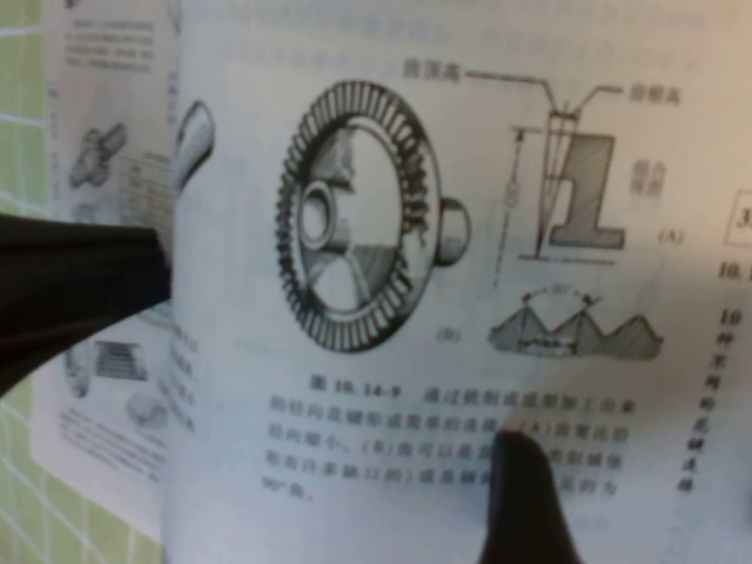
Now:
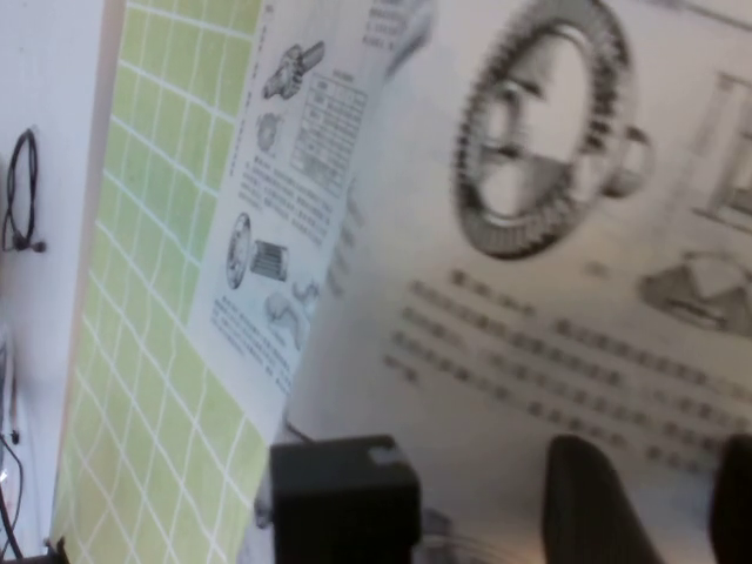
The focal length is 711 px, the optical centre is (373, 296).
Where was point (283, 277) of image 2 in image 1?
[142, 376]
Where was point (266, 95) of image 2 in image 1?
[74, 184]
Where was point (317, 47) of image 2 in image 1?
[117, 130]
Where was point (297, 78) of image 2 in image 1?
[104, 163]
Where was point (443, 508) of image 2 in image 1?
out of view
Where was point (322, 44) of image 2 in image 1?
[122, 126]
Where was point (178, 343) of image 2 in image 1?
[42, 458]
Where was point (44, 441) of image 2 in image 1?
out of view
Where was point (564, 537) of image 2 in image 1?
on the gripper
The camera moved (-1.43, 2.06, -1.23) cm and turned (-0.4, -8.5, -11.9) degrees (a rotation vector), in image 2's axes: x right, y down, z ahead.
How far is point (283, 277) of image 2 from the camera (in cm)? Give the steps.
Same point in image 1: (142, 376)
Lens distortion: small
Corrected for the turn = (142, 376) rotated by (0.4, 8.5, 11.9) degrees = (243, 331)
Disparity in y = 331 - 277 = 54 px
Pixels from centre = 331 - 296 = 35 px
Depth = (focal length × move down - pixels from centre × move ahead) / disparity = (711 × 2.06 - 35 × (-1.23)) / 54 = (1464.66 - (-43.05)) / 54 = 1507.71 / 54 = 27.9 cm
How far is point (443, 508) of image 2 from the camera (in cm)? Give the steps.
Same point in image 1: out of view, so can't triangulate
Depth ≈ 15.0 cm
